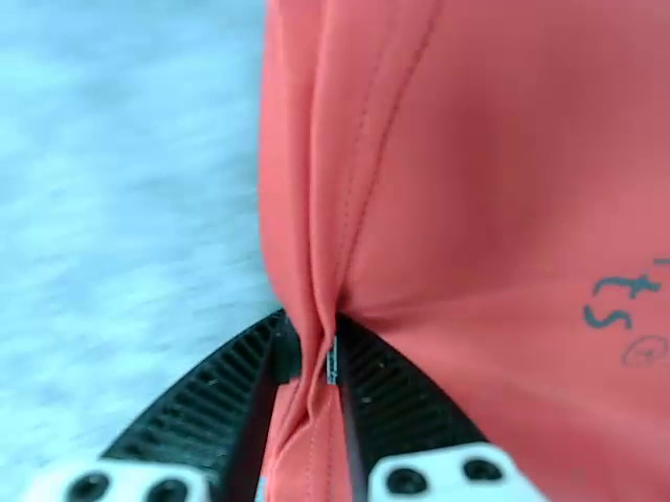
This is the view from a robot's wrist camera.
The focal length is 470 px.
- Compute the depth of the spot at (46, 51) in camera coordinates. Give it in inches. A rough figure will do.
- Around 4 inches
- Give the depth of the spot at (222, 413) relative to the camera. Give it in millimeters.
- Around 93 millimeters
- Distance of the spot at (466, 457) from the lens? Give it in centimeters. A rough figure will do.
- Around 8 centimeters
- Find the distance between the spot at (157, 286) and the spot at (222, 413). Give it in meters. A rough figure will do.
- Around 0.04 meters
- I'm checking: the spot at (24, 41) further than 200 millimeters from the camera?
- Nope
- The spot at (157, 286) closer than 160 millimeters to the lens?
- Yep
